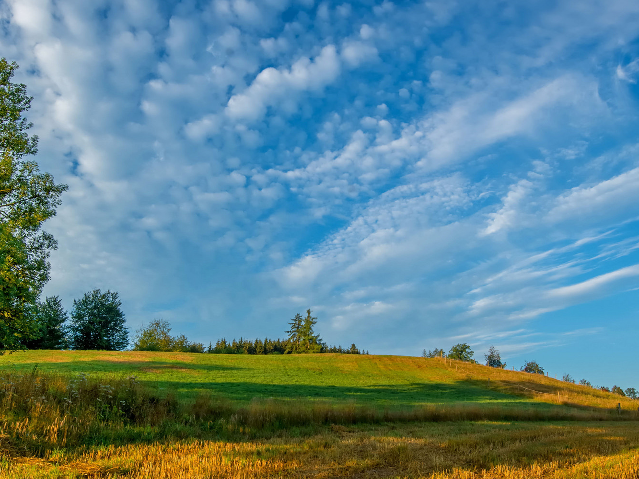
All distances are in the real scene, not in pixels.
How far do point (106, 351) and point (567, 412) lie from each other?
48.5 meters

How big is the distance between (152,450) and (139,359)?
126ft

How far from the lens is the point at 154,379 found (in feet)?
105

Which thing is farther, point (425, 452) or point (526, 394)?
point (526, 394)

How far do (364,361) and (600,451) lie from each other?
52681 millimetres

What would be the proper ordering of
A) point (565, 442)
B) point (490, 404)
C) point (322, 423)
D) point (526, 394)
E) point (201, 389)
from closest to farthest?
point (565, 442) → point (322, 423) → point (201, 389) → point (490, 404) → point (526, 394)

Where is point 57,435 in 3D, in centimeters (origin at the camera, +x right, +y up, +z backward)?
(-675, -505, -988)

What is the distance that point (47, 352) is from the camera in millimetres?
46094

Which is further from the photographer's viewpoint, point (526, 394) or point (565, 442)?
point (526, 394)

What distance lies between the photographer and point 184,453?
9.84 metres

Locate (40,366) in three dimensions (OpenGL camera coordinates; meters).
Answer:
(-25.23, -11.51, -34.77)

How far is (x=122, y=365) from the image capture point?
126 feet

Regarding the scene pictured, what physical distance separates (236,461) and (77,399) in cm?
730

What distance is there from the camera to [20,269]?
1708 cm

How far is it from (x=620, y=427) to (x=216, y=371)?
33061mm

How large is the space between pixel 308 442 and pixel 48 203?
1652 cm

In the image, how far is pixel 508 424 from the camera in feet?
77.4

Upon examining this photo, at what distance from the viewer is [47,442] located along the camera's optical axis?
9.32m

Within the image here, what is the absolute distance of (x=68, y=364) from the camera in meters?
37.0

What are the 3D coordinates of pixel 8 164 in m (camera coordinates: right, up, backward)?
(-13.56, 3.25, -16.89)

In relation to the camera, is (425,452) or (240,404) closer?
(425,452)

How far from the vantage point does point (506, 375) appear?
64.8 meters

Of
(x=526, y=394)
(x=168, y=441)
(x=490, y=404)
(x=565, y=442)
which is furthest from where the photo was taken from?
(x=526, y=394)
